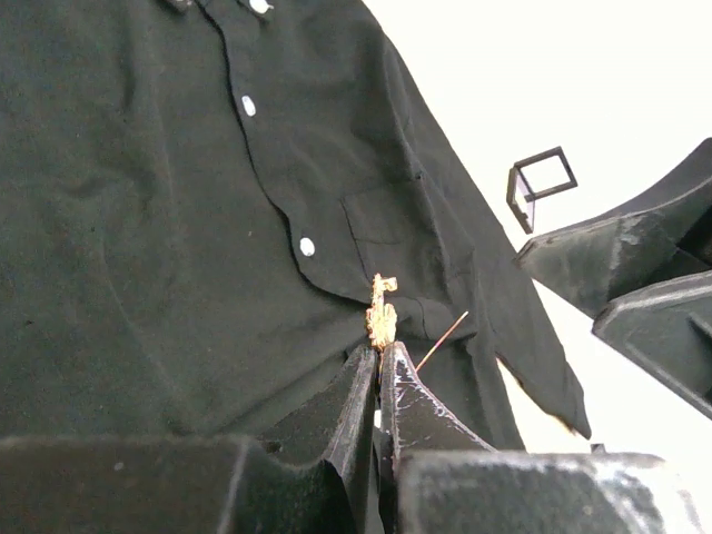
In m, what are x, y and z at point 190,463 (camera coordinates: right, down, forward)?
(-0.011, 0.014, 0.034)

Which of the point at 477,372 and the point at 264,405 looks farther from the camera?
the point at 477,372

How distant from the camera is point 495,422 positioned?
445 millimetres

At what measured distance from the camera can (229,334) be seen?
23.2cm

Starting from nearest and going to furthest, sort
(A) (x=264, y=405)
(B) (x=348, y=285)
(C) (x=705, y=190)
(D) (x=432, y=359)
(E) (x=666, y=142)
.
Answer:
(C) (x=705, y=190)
(A) (x=264, y=405)
(B) (x=348, y=285)
(D) (x=432, y=359)
(E) (x=666, y=142)

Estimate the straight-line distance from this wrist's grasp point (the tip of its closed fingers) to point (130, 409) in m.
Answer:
0.099

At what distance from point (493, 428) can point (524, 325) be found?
0.161 metres

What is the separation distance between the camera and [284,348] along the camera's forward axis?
0.241m

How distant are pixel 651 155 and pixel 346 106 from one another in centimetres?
50.9

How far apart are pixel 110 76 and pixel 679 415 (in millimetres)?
756

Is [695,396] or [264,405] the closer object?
[695,396]

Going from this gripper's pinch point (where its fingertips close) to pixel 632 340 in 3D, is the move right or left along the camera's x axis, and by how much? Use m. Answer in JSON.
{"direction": "right", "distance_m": 0.082}

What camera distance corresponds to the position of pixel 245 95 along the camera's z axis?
11.38 inches

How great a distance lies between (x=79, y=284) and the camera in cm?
18.3

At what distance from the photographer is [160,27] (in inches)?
9.97

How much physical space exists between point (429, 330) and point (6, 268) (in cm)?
25.3

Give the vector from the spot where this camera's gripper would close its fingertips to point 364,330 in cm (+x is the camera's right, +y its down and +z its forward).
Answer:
(-0.3, 1.0, 12.6)

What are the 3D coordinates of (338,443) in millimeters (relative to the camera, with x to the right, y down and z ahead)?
(-2, 27, 75)

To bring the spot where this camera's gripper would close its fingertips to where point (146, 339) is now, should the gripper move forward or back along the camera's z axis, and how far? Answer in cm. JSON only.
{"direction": "forward", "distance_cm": 5.2}

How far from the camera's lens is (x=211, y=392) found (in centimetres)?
20.7

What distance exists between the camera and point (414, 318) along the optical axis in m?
0.326

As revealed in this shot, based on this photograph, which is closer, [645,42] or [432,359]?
[432,359]

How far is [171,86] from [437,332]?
0.787ft

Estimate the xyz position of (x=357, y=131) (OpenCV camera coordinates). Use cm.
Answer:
(0.2, -10.2, 36.5)

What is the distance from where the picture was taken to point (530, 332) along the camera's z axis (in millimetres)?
556

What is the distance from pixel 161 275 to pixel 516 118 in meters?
0.665

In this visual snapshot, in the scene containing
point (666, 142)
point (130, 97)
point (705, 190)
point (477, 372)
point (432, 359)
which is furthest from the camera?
point (666, 142)
